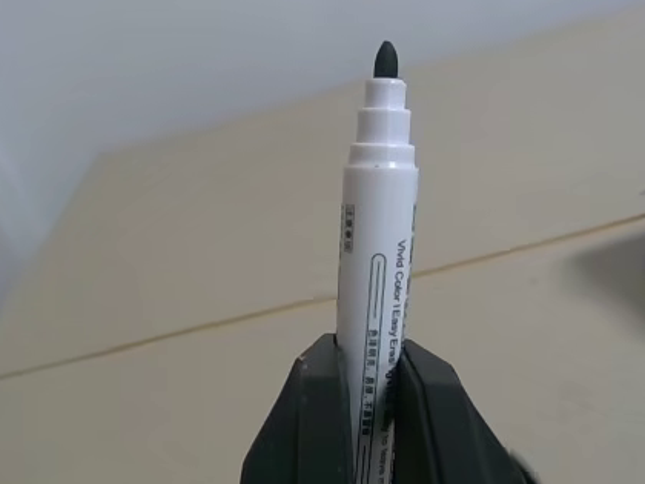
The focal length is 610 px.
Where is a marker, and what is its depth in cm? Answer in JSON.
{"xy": [380, 171], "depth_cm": 10.7}
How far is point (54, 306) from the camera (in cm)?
54.9
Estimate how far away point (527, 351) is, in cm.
36.2
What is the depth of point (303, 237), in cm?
54.1
